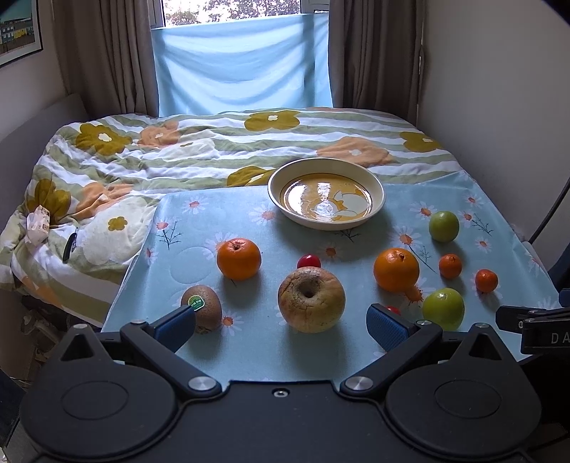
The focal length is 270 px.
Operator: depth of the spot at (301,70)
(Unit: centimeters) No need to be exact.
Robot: about 139 centimeters
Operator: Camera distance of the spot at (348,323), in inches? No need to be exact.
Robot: about 12 inches
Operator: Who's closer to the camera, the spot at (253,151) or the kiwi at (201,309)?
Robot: the kiwi at (201,309)
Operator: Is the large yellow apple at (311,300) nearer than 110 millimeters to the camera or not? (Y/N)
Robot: N
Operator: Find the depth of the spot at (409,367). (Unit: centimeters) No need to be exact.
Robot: about 7 centimeters
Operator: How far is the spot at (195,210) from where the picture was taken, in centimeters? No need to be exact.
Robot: about 46 centimeters
